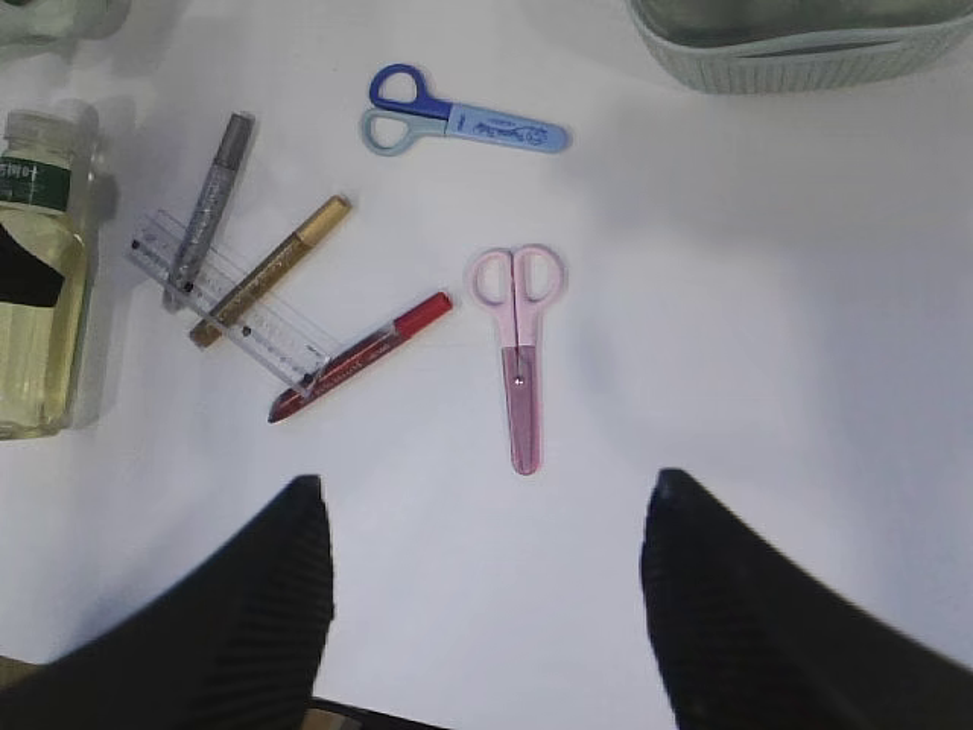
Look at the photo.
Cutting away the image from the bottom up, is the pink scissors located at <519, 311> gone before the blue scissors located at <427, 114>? yes
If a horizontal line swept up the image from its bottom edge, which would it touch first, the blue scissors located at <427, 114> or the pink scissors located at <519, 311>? the pink scissors
